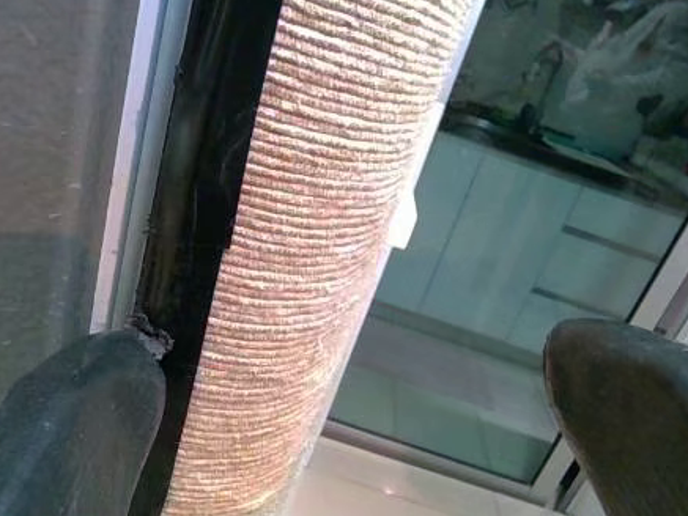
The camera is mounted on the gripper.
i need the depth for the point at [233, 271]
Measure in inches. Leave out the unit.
3.9
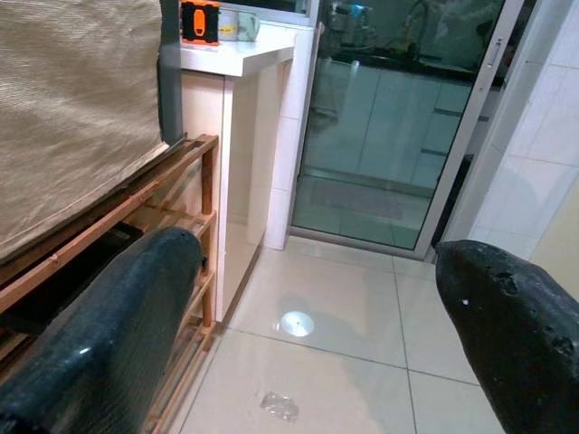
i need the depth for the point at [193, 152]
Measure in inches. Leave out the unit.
25.8
